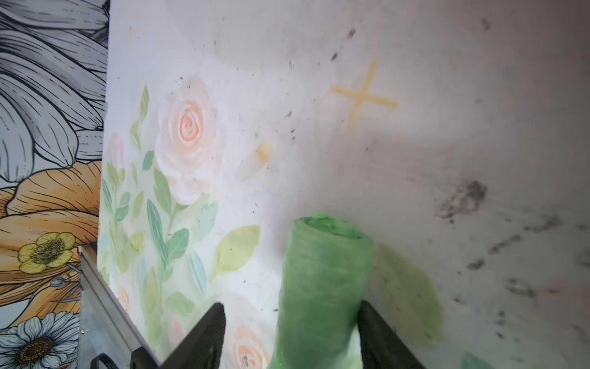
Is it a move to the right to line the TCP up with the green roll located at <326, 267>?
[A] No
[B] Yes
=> [B]
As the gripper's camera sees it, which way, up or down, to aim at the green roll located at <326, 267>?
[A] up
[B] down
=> [A]
